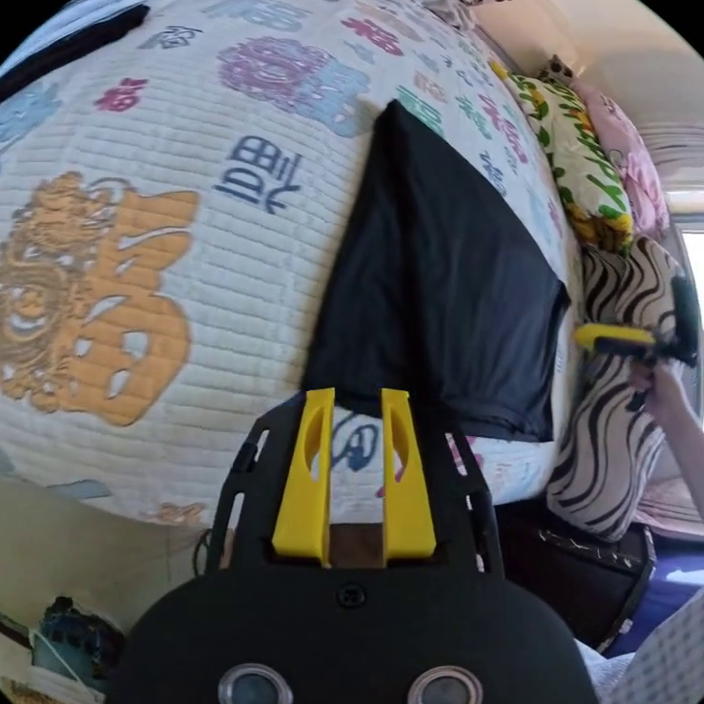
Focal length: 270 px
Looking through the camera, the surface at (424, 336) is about 10.1 inches away.
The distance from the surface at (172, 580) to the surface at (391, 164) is 40.5 inches.
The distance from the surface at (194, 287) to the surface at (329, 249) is 4.4 inches.
